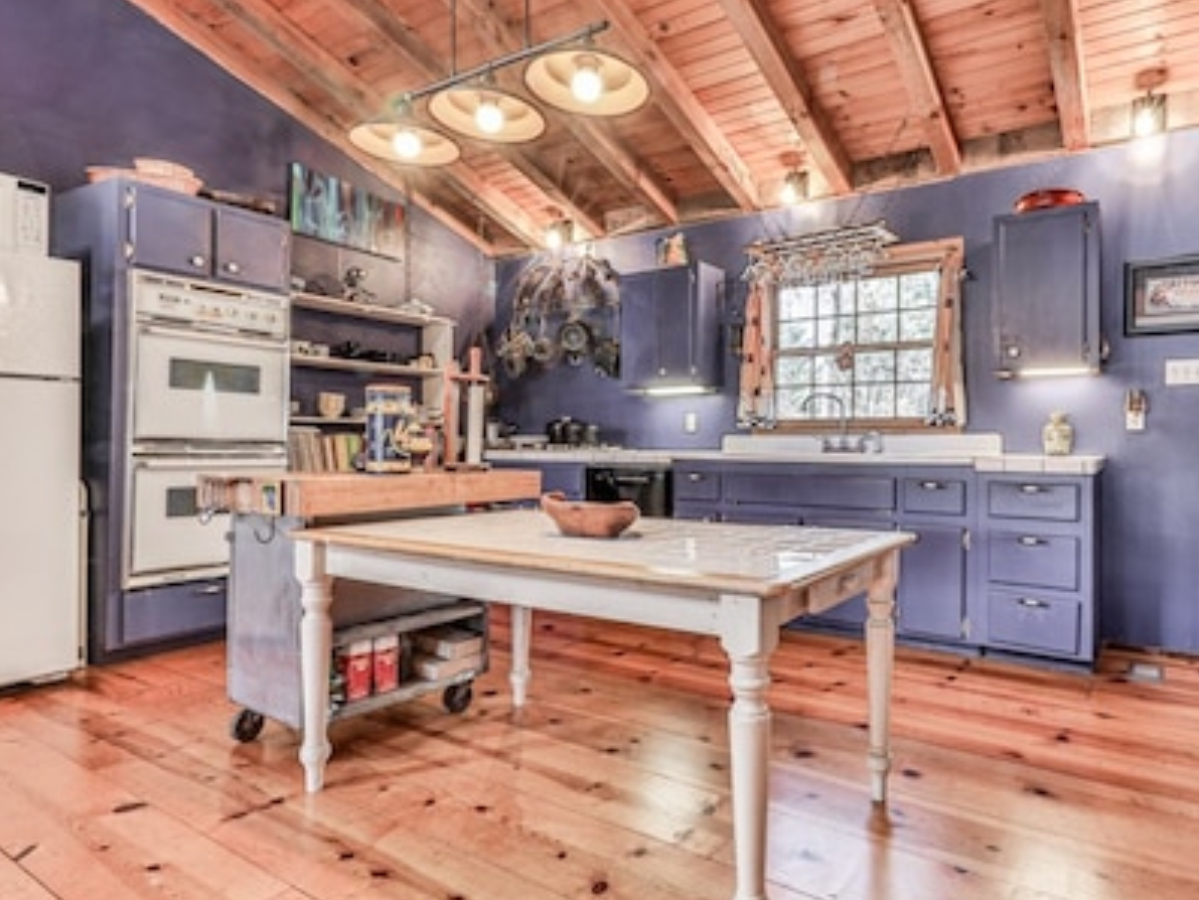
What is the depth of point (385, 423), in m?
2.525
